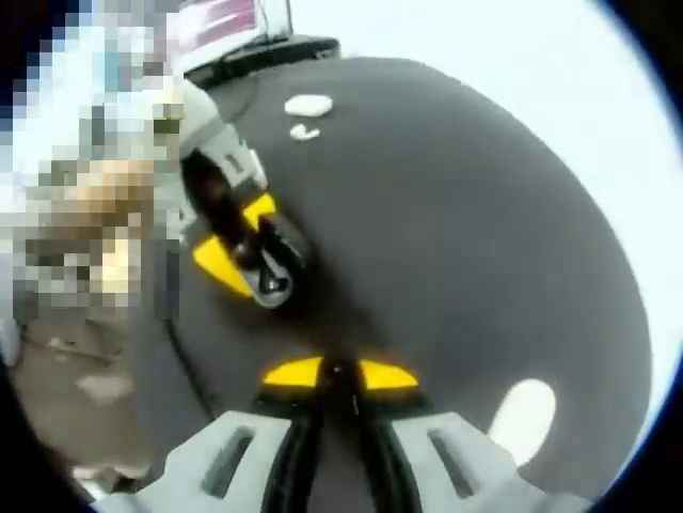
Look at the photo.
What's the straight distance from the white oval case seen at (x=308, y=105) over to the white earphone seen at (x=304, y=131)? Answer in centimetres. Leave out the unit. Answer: 6.3
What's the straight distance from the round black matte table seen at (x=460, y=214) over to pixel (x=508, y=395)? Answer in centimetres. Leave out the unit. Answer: 15.2
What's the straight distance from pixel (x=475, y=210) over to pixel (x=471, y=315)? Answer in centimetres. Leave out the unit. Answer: 10.0
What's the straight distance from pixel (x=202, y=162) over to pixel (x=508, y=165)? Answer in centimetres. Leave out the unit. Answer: 33.9
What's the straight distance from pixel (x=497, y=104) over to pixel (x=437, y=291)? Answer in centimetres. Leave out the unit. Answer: 54.8
